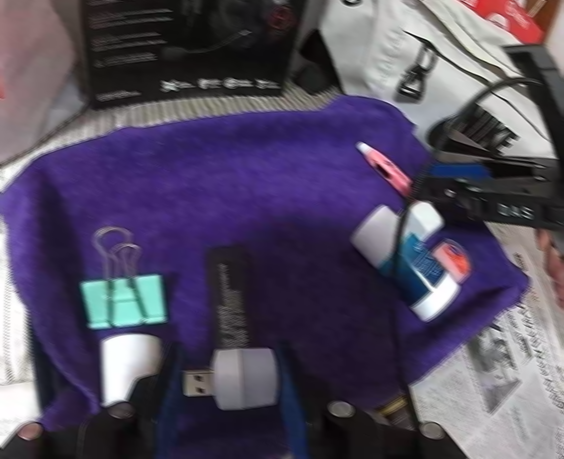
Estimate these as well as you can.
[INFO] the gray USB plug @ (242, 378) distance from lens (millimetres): 94
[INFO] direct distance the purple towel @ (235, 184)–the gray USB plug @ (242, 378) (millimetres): 155
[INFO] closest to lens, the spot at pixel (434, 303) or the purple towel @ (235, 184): spot at pixel (434, 303)
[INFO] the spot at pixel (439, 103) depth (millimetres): 281
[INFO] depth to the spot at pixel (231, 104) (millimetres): 303
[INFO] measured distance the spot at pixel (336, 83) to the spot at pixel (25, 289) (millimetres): 408
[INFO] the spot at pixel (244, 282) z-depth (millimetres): 167
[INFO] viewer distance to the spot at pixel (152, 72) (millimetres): 253
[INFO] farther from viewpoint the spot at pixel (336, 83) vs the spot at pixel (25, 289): spot at pixel (336, 83)
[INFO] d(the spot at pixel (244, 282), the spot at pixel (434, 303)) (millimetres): 118
